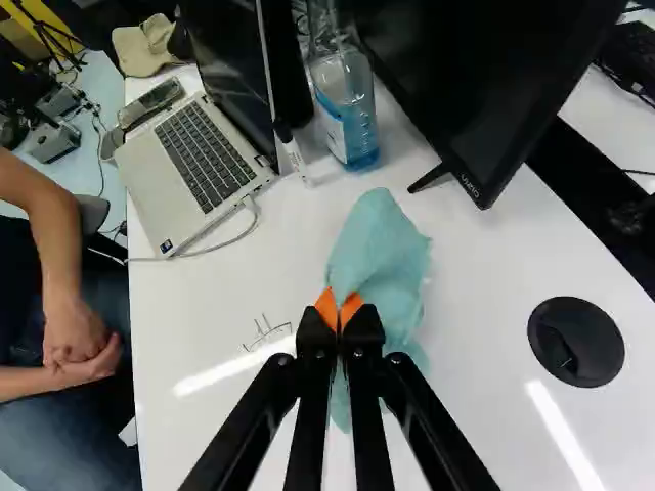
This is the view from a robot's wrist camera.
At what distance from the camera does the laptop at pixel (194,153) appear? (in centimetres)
43.4 cm

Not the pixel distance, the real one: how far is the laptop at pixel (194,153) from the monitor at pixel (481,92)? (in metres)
0.442 m

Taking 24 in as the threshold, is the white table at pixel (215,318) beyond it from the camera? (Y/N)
N

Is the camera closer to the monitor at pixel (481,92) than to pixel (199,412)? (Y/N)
Y

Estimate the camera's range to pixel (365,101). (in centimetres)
28.3 cm

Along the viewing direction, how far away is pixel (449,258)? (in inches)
11.9 in

